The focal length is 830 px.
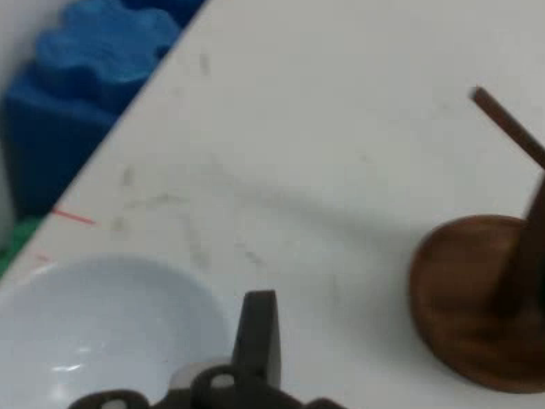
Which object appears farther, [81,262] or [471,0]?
[471,0]

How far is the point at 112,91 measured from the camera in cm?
74.9

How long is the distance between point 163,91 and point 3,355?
0.943ft

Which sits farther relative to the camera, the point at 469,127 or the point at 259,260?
the point at 469,127

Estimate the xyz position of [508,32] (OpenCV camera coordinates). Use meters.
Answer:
(0.229, -0.167, 0.799)

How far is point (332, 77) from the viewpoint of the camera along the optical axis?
0.73 metres

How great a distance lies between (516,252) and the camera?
50.7cm

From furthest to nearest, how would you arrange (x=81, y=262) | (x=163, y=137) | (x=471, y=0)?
1. (x=471, y=0)
2. (x=163, y=137)
3. (x=81, y=262)

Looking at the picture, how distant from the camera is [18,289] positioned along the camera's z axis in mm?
479

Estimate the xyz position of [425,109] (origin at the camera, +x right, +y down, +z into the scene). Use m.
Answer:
(0.132, -0.082, 0.710)

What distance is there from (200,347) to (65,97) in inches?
14.11

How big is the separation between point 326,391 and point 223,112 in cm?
26.5

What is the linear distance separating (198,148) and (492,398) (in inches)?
11.36

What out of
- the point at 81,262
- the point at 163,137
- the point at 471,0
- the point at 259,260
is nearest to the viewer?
the point at 81,262

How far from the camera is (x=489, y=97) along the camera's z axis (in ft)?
1.53

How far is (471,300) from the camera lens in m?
0.55

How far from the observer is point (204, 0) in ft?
2.77

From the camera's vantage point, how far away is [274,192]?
2.057 feet

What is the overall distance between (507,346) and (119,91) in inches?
16.12

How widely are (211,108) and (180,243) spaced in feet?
0.48

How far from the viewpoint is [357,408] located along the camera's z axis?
1.672 ft

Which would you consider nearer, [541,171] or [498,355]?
[498,355]

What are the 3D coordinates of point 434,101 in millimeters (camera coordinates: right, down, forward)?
(141, -90, 718)
